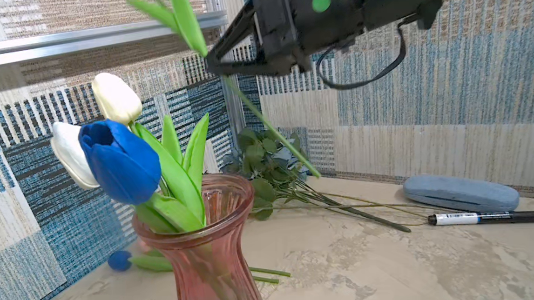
Question: How broad is the blue tulip at (122, 159)?
Answer: Around 28 millimeters.

Question: What is the true 3D distance from the marker at (532, 215) to the blue tulip at (122, 159)?
Answer: Around 594 millimeters.

Question: Estimate how far from the lens the marker is.
Answer: Around 462 millimeters.

Question: What's the depth of the blue tulip at (122, 159) in this frame?
Answer: Around 148 millimeters.

